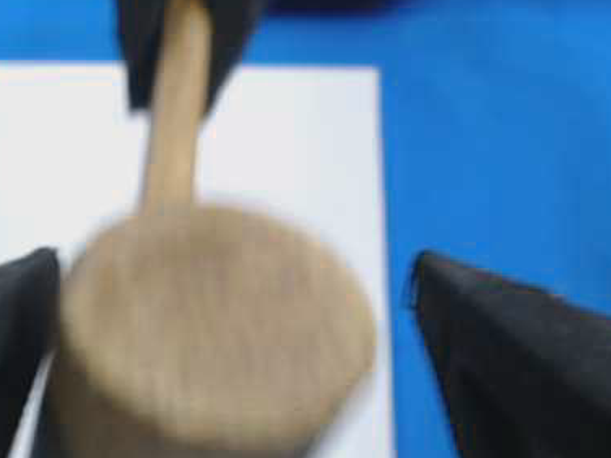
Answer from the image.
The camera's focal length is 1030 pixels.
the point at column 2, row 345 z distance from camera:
0.137 m
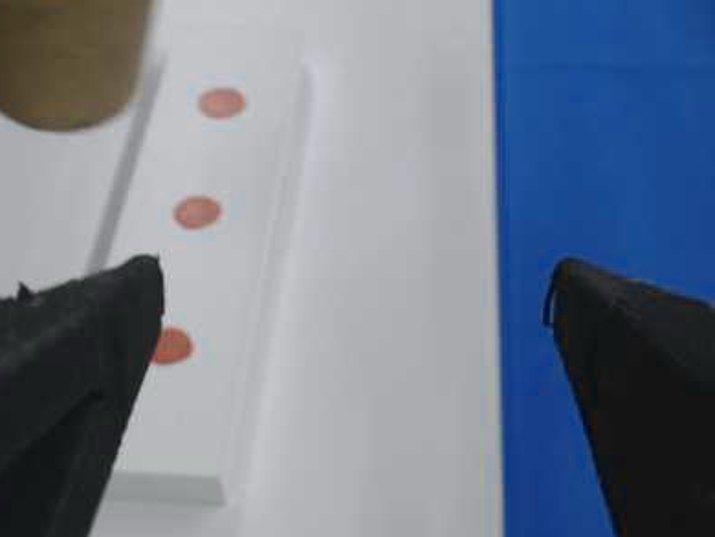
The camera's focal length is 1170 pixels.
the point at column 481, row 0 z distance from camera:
0.548 m
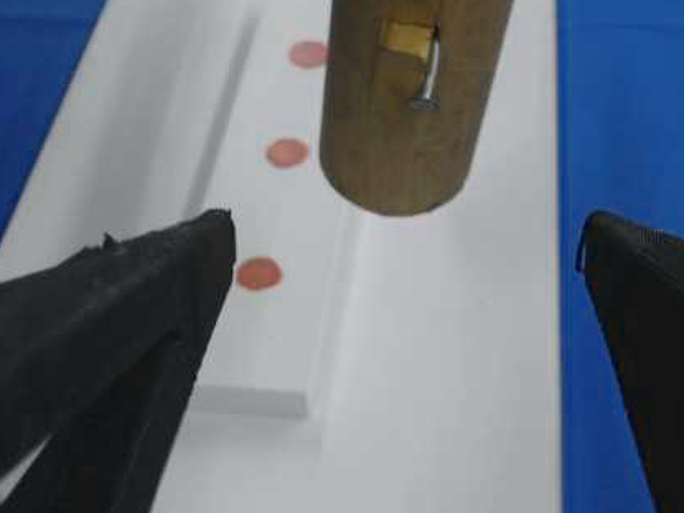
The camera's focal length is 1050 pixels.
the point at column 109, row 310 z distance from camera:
0.119 m
